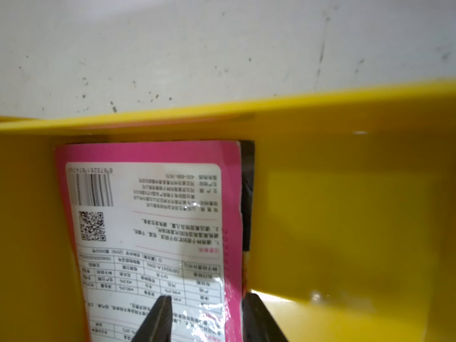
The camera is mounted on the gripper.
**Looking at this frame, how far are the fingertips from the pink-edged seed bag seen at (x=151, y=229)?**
It's 44 mm.

